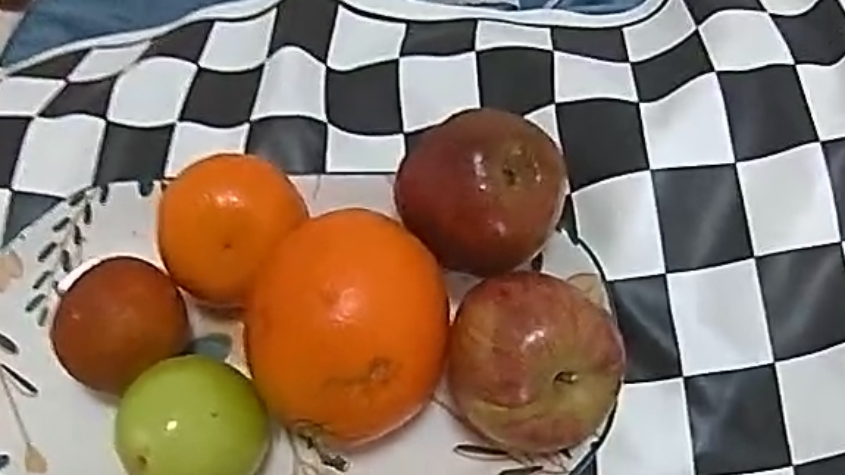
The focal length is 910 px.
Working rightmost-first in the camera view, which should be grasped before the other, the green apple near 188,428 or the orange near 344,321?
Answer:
the orange
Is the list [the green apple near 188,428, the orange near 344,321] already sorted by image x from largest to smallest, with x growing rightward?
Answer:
no
